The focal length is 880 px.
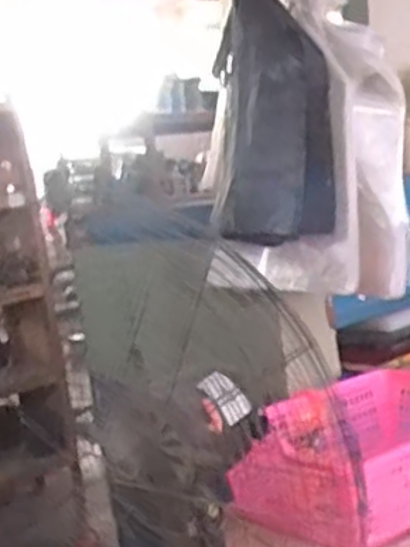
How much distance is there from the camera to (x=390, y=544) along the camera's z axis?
4.372 feet

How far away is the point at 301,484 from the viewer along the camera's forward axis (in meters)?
1.39

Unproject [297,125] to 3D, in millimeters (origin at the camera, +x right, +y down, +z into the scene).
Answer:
(171, -270, 1655)

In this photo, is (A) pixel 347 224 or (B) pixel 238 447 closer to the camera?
(B) pixel 238 447

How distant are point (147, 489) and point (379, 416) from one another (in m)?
0.94

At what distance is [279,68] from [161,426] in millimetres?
841

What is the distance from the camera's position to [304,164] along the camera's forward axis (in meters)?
1.67

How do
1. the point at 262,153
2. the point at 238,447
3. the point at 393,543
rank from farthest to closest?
the point at 262,153 → the point at 393,543 → the point at 238,447

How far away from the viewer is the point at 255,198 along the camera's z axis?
167.9 cm

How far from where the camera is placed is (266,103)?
5.434 ft

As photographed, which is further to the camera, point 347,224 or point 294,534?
point 347,224

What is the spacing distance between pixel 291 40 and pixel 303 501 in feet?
2.75

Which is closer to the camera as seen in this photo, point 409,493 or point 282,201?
point 409,493

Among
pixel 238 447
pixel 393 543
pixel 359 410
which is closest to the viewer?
pixel 238 447

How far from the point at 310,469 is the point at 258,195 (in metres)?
0.55

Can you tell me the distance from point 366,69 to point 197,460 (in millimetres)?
943

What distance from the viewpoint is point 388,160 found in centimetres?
169.5

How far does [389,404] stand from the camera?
1862mm

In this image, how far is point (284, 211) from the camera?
5.542 ft

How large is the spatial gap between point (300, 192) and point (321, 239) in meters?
0.10

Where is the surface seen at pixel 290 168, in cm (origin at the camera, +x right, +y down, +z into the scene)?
(16.0, -19.3, 167.3)

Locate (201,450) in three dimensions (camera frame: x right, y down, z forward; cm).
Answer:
(-0.4, 21.7, 106.1)

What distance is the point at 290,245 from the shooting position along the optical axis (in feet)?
5.86
